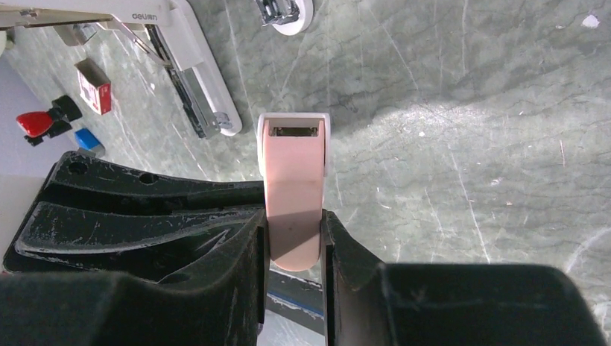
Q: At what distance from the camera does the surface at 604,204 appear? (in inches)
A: 5.4
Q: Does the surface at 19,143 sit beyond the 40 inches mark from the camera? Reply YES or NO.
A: NO
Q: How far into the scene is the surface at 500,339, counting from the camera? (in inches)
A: 1.2
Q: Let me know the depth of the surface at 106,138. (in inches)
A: 20.9
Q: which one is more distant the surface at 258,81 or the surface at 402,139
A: surface at 258,81
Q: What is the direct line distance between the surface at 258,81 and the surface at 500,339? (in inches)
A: 8.6
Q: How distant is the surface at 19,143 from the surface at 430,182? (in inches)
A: 31.5
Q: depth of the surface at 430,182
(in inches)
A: 7.4
